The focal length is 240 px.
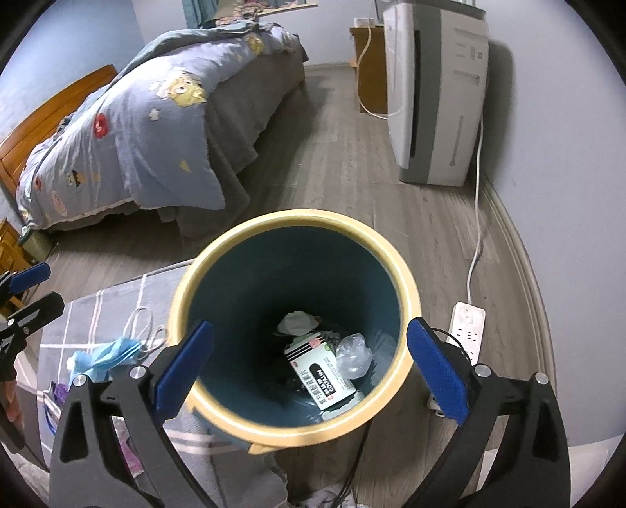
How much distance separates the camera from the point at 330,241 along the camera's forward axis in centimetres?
29.7

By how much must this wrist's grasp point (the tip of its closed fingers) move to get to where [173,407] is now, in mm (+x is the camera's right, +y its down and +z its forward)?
(-48, 15, -69)

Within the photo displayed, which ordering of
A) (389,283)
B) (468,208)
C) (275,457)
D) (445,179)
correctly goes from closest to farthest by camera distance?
(389,283), (275,457), (468,208), (445,179)

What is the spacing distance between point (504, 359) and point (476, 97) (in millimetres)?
644

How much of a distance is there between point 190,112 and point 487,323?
740 mm

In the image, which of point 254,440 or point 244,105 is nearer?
point 254,440

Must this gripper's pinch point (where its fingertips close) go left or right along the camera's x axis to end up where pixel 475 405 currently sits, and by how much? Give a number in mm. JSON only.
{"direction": "right", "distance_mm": 47}

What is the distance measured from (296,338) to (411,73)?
25.79 inches

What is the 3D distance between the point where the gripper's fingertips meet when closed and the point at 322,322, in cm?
32.3

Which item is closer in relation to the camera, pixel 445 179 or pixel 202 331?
pixel 202 331

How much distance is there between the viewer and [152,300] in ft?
0.941

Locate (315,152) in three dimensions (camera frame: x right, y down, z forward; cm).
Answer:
(2.4, -40.3, 88.3)

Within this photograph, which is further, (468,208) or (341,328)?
(468,208)

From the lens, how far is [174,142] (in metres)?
0.387

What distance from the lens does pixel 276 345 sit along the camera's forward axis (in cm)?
42.7

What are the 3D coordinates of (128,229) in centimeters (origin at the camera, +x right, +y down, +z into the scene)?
(-76.0, -10.9, 79.6)

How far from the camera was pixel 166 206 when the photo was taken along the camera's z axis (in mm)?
521

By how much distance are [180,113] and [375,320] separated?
49.3cm

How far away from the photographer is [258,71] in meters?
0.752

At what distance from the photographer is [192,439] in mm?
172

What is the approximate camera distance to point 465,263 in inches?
19.83

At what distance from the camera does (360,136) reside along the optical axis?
3.051 ft

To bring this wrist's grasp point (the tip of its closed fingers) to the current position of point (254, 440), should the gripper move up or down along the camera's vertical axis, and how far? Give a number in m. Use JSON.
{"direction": "down", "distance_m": 0.113}

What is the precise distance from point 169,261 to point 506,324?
0.919 meters

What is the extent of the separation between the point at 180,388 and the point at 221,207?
0.499 meters

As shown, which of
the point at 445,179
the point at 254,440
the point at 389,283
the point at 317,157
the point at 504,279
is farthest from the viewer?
the point at 317,157

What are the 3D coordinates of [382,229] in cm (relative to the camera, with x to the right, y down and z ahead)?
(18.9, -6.7, 60.5)
